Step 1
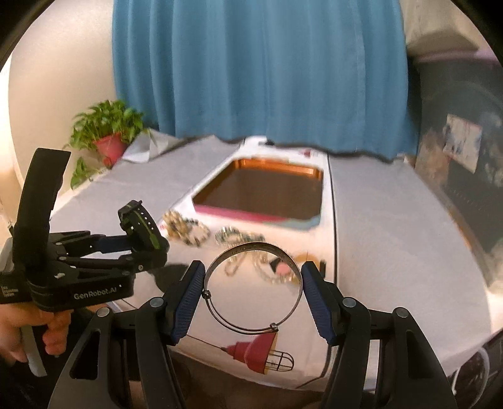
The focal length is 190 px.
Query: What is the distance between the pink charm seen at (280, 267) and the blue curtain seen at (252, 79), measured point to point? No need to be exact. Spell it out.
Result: Sixty-five centimetres.
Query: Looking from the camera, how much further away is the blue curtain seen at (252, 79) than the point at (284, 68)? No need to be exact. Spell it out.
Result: Eleven centimetres.
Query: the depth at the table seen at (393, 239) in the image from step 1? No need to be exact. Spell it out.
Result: Twenty-seven centimetres.
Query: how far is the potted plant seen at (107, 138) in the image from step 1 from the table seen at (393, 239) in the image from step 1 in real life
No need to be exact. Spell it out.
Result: Ninety-four centimetres.
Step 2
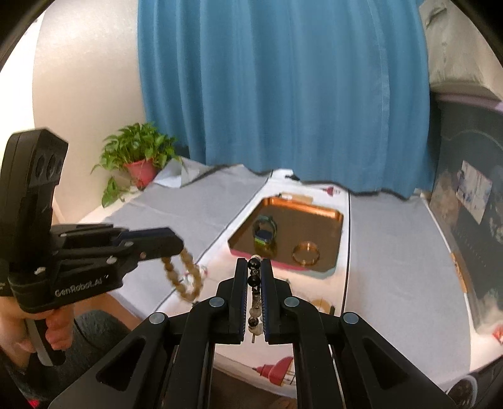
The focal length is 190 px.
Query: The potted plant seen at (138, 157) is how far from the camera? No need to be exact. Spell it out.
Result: Seventy-two centimetres.
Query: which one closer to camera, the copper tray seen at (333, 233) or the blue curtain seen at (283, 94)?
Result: The copper tray.
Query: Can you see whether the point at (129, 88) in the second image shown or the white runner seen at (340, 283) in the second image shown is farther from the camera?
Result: The point at (129, 88) in the second image shown.
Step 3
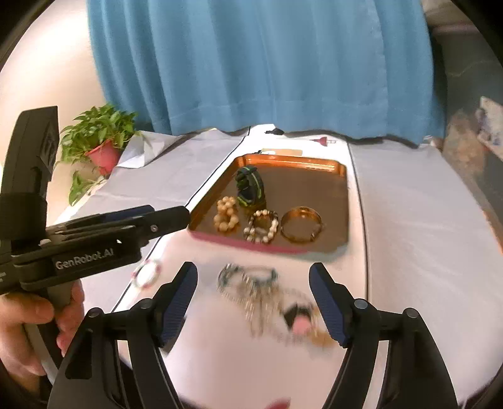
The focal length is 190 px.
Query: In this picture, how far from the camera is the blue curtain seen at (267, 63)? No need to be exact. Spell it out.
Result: Forty-three centimetres.
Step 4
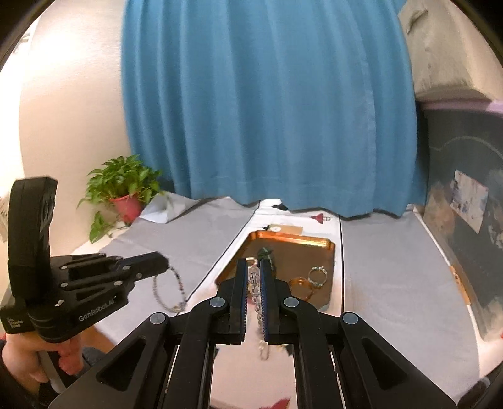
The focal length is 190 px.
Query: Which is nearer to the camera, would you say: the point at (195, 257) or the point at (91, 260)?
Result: The point at (91, 260).
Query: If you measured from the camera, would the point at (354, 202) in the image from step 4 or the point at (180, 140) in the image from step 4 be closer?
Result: The point at (354, 202) in the image from step 4.
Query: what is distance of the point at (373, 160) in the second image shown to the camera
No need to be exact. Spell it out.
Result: Fifty-two centimetres.
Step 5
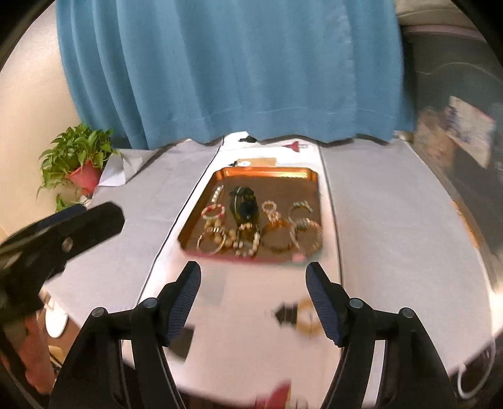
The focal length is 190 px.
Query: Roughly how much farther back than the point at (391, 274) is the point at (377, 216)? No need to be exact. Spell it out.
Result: Nine centimetres.
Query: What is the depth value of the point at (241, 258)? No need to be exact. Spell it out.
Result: Twenty-nine centimetres.
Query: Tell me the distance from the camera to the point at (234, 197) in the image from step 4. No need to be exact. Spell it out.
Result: Eighty-one centimetres.
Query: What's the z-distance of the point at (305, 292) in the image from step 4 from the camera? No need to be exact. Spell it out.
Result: Thirty-seven centimetres.
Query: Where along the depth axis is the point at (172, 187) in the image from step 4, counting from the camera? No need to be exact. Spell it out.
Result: Eighty-seven centimetres.
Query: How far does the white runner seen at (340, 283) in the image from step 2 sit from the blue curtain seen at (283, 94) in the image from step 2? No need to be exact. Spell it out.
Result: Sixty-four centimetres.
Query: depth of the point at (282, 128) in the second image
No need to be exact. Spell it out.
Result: Sixty-nine centimetres.
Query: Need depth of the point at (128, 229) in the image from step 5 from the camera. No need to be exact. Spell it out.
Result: Forty centimetres.
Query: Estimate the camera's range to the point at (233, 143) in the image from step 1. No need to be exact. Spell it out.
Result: Seventy-three centimetres.
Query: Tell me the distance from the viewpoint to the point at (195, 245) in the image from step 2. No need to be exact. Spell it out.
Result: Forty-seven centimetres.
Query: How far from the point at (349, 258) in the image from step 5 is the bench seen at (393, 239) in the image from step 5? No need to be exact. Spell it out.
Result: Ten centimetres.
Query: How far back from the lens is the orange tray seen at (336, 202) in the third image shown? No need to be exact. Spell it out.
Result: Thirty-one centimetres.
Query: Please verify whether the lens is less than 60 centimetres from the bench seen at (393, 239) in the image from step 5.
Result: Yep.
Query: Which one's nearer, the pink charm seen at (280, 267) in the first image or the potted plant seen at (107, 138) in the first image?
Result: The pink charm.
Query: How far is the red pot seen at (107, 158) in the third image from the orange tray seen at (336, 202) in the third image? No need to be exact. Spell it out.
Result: Seventy-six centimetres.
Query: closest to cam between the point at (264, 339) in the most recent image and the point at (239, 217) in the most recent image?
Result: The point at (264, 339) in the most recent image.
